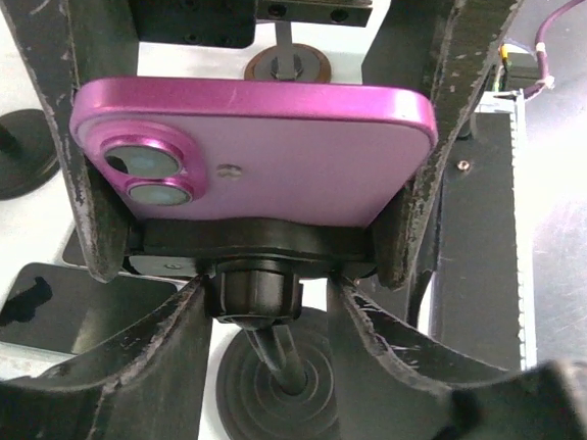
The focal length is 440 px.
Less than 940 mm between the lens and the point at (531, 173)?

yes

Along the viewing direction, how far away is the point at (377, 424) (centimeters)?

around 7.5 cm

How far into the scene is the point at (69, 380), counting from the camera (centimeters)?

around 6.1 cm

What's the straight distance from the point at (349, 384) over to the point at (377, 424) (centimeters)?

around 2.6 cm

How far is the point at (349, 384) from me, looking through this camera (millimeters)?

around 100 mm

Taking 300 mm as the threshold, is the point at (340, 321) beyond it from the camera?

no

